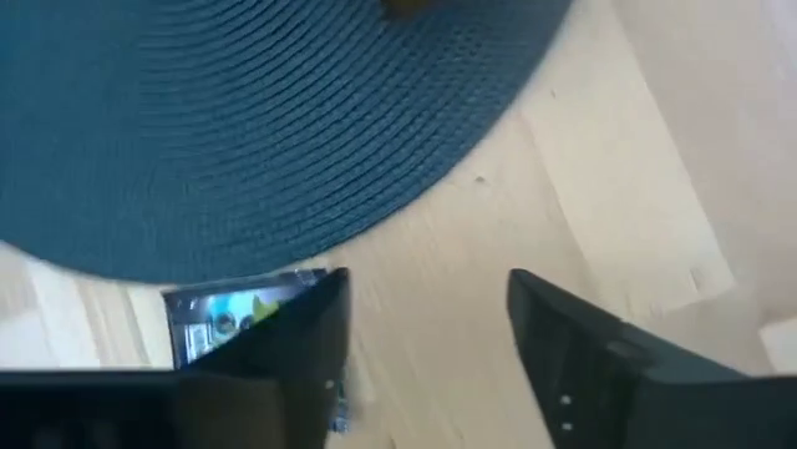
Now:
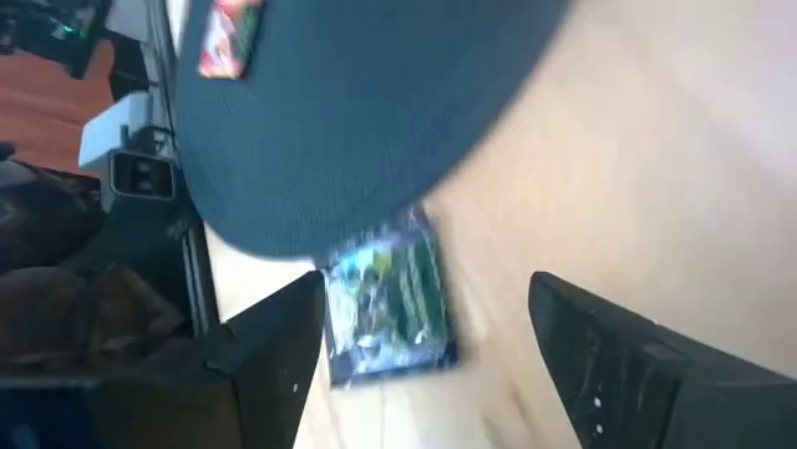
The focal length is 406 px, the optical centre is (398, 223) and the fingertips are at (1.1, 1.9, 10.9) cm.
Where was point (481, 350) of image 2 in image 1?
[366, 410]
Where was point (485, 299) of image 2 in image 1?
[376, 368]
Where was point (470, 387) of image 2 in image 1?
[351, 444]
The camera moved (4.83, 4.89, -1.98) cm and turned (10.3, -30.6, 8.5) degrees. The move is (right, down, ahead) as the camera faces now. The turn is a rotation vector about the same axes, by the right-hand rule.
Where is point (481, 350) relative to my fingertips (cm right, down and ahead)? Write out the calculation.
Same point in image 1: (366, 410)
Lens distortion: small
Without the rotation = (366, 410) rotated by (-10.3, 30.6, -8.5) degrees = (652, 529)
Disparity in y = 529 - 350 = 179 px
Pixels from centre = 529 - 223 = 306 px
Depth = (focal length * move down - pixels from centre * move ahead) / disparity = (406 * 4.89 - 306 * (-1.98)) / 179 = (1985.34 - (-605.88)) / 179 = 2591.22 / 179 = 14.5 cm
Right of the camera = (x - centre x) * depth / focal length = (481 - 398) * 14.5 / 406 = 3.0 cm
Down from the camera = (y - centre y) * depth / focal length = (350 - 223) * 14.5 / 406 = 4.5 cm
Offset = (right, down, depth) - fingertips = (3.0, 4.5, 14.5) - (1.1, 1.9, 10.9) = (1.9, 2.6, 3.6) cm
Would the fingertips close on that exact spot? no
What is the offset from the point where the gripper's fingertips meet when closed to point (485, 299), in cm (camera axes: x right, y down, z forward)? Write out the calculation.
Same point in image 1: (376, 368)
Lens distortion: small
Without the rotation = (376, 368) rotated by (-10.3, 30.6, -8.5) degrees = (655, 472)
Disparity in y = 472 - 299 = 173 px
Pixels from centre = 472 - 223 = 249 px
Depth = (focal length * move down - pixels from centre * move ahead) / disparity = (406 * 4.89 - 249 * (-1.98)) / 173 = (1985.34 - (-493.02)) / 173 = 2478.36 / 173 = 14.3 cm
Right of the camera = (x - centre x) * depth / focal length = (485 - 398) * 14.3 / 406 = 3.1 cm
Down from the camera = (y - centre y) * depth / focal length = (299 - 223) * 14.3 / 406 = 2.7 cm
Offset = (right, down, depth) - fingertips = (3.1, 2.7, 14.3) - (1.1, 1.9, 10.9) = (2.0, 0.8, 3.4) cm
Would the fingertips close on that exact spot? no
